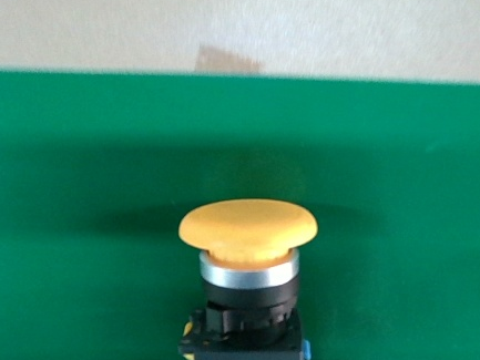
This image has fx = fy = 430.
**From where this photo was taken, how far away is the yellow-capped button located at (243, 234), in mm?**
Approximately 112 millimetres.

